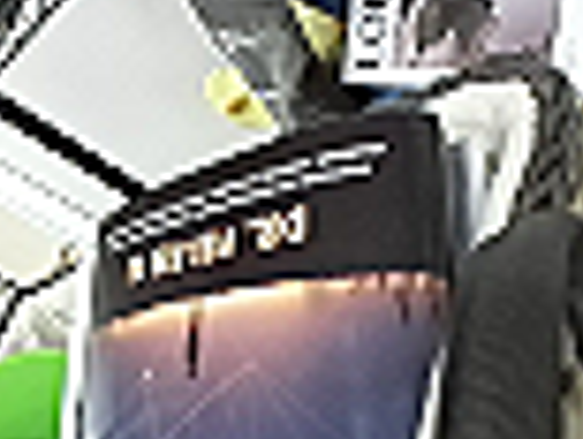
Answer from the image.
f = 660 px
viewer distance to point (49, 185):
169cm.
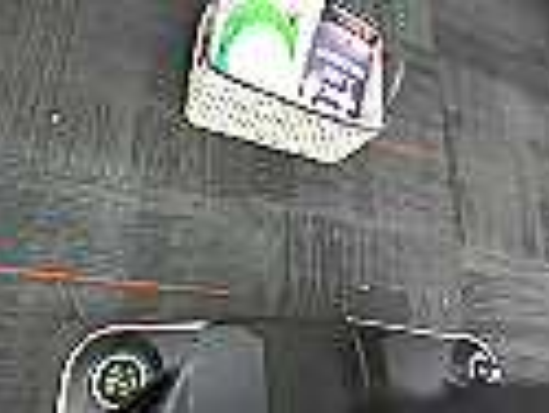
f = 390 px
viewer distance to the blue packet located at (340, 68):
86cm.
